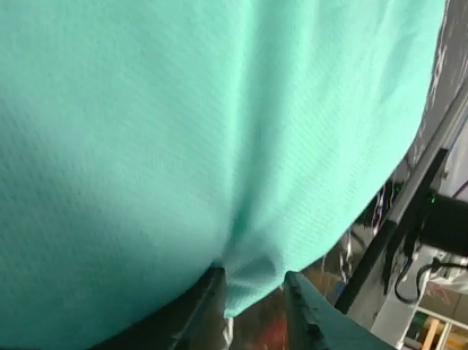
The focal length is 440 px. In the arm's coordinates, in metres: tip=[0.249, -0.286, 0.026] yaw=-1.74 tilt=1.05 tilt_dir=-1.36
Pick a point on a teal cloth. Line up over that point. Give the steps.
Teal cloth: at (122, 121)
Where the gripper would land: (229, 275)
Offset right in the image ≈ -0.034 m
Offset up in the image ≈ 0.062 m
Image right, in the arm's axes = (cos(yaw), sin(yaw)) = (cos(-1.74), sin(-1.74)) = (-0.168, -0.986)
Image up, in the arm's axes = (-sin(yaw), cos(yaw)) = (0.986, -0.168)
Move = offset right × image right + offset up × image up = -0.034 × (-0.168, -0.986) + 0.062 × (0.986, -0.168) = (0.067, 0.023) m
Target = tip + move = (0.249, -0.286) + (0.067, 0.023) = (0.316, -0.263) m
Length of the move = √(0.067² + 0.023²) = 0.071 m
Lined up before the move (within 0.02 m)? 0.071 ≥ 0.02, so no
